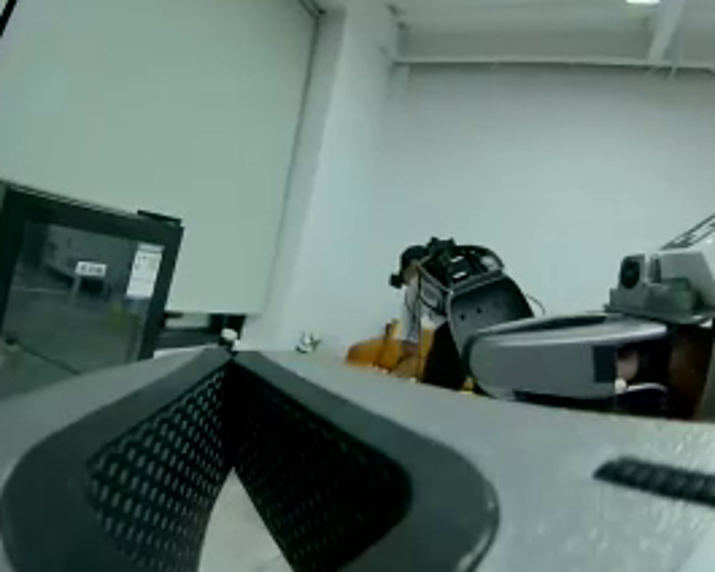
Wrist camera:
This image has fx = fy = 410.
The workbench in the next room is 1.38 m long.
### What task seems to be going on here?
Unclear; the gripper isn't handling anything

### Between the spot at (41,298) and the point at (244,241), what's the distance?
Straight line: 1.67 m.

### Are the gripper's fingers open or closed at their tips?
Closed, tips together

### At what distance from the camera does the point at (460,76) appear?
Around 3.05 m.

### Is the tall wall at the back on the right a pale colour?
Yes, the wall at the back is pale.

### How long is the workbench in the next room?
1.38 m

